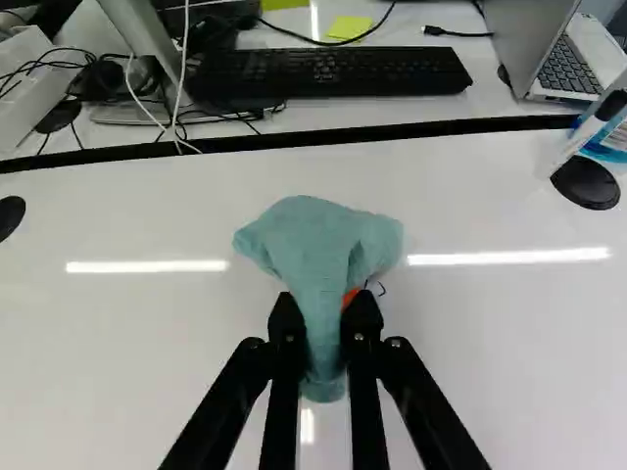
[request] Answer this for the image: the glossy white desk at column 529, row 343 closer to the camera than the black keyboard at column 328, row 74? True or false?
[reply] True.
[request] Quick one: depth of pixel column 241, row 413? [cm]
[reply] 11 cm.
[request] Is it pixel column 120, row 208 or pixel column 501, row 266 that's closer to the camera?
[reply] Pixel column 501, row 266.
[request] Say which is more distant from the camera: pixel column 460, row 446 or pixel column 142, row 141.
[reply] Pixel column 142, row 141.
[request] Along the viewing direction, how far away is pixel column 551, row 455? [cm]
[reply] 19 cm.
[request] the depth at pixel column 216, row 169? [cm]
[reply] 34 cm.
